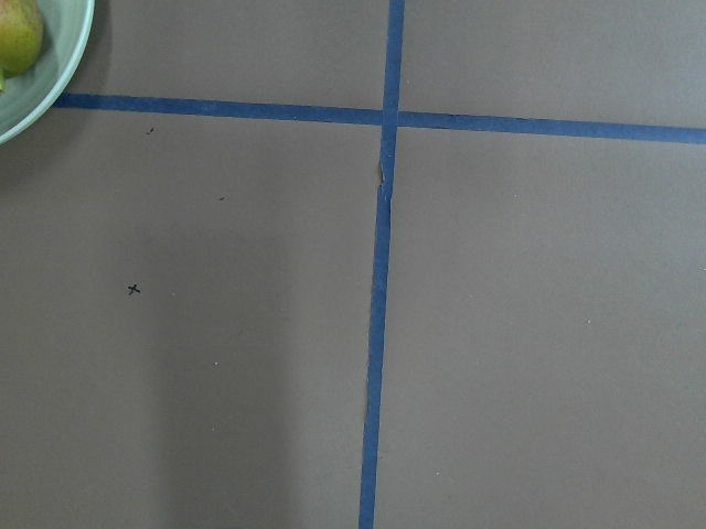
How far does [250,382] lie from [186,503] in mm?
95

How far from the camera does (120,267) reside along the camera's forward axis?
0.344 meters

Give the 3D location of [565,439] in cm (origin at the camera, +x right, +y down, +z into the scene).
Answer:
(14.6, 12.2, 35.3)

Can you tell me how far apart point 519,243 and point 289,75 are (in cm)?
19.2

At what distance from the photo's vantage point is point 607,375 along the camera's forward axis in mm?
352

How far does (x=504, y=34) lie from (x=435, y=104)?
66 mm

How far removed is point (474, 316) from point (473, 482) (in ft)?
0.378

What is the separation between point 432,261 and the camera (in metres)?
0.347

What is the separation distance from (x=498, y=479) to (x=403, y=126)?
252mm

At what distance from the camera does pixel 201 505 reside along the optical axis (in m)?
0.351

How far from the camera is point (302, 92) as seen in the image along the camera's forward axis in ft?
1.121

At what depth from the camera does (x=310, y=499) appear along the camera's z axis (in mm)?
352

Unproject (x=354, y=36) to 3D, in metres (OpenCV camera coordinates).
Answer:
(0.000, -0.151, 0.341)

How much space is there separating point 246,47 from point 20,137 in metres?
0.163

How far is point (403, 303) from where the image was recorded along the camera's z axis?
34.8 centimetres

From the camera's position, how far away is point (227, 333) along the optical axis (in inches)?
13.67

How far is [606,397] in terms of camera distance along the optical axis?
35.3 centimetres

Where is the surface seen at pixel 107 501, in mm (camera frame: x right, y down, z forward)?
(-170, 165, 350)
